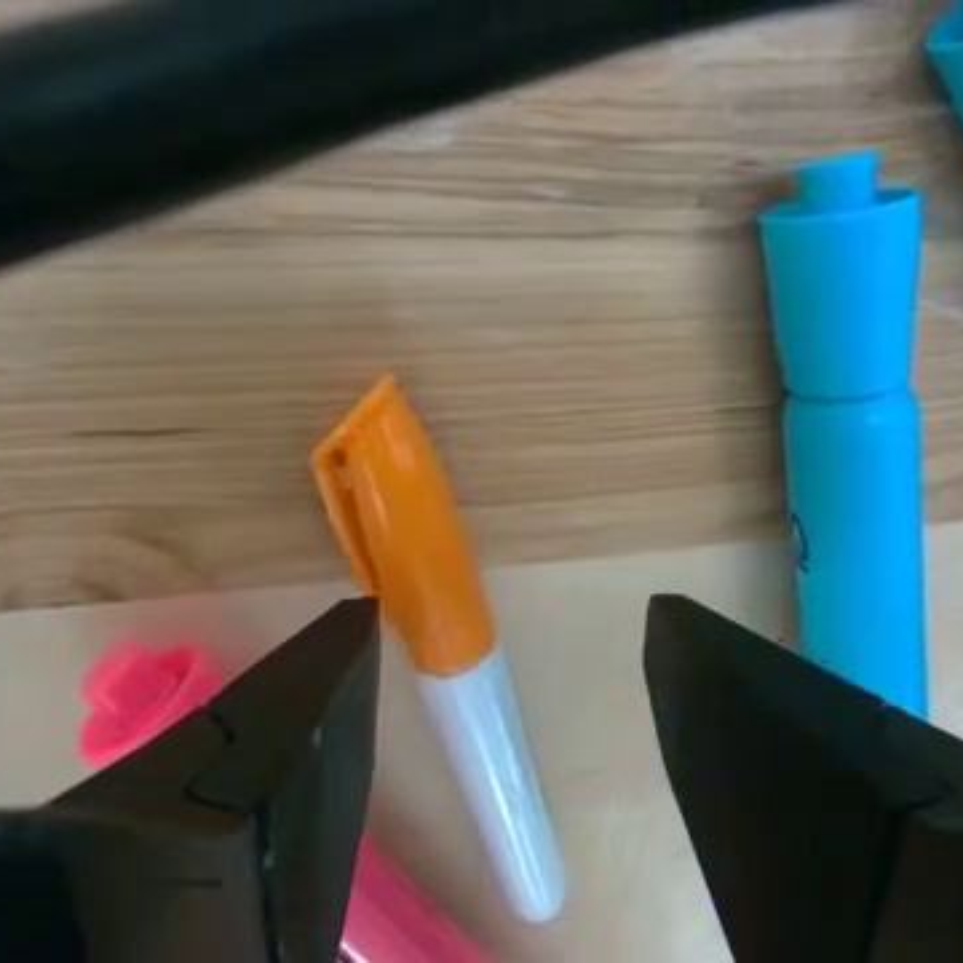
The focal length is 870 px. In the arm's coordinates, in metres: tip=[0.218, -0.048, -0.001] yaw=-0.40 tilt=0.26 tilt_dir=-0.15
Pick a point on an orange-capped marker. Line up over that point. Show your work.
Orange-capped marker: at (386, 490)
Spot straight below the gripper: (502, 616)
Offset right in the picture: about -0.016 m
Offset up in the picture: about 0.020 m
Picture right, in the arm's axes = (cos(yaw), sin(yaw)) = (cos(-0.40), sin(-0.40)) = (0.921, -0.389)
Picture up, in the arm's axes = (-sin(yaw), cos(yaw)) = (0.389, 0.921)
Move = offset right * picture right + offset up * picture up = -0.016 * (0.921, -0.389) + 0.020 * (0.389, 0.921) = (-0.007, 0.025) m
Target = tip + move = (0.218, -0.048) + (-0.007, 0.025) = (0.211, -0.023) m
Length of the move = sqrt((-0.007)^2 + 0.025^2) = 0.026 m
Lined up to begin with (within 0.02 m)? 0.026 >= 0.02, so no
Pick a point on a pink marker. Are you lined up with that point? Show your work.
Pink marker: at (148, 683)
Spot straight below the gripper: (502, 616)
Offset right in the picture: about -0.046 m
Offset up in the picture: about -0.006 m
Picture right, in the arm's axes = (cos(yaw), sin(yaw)) = (cos(-0.40), sin(-0.40)) = (0.921, -0.389)
Picture up, in the arm's axes = (-sin(yaw), cos(yaw)) = (0.389, 0.921)
Move = offset right * picture right + offset up * picture up = -0.046 * (0.921, -0.389) + (-0.006) * (0.389, 0.921) = (-0.045, 0.012) m
Target = tip + move = (0.218, -0.048) + (-0.045, 0.012) = (0.173, -0.036) m
Length of the move = sqrt((-0.045)^2 + 0.012^2) = 0.047 m
Lined up (within 0.02 m)? 0.047 >= 0.02, so no
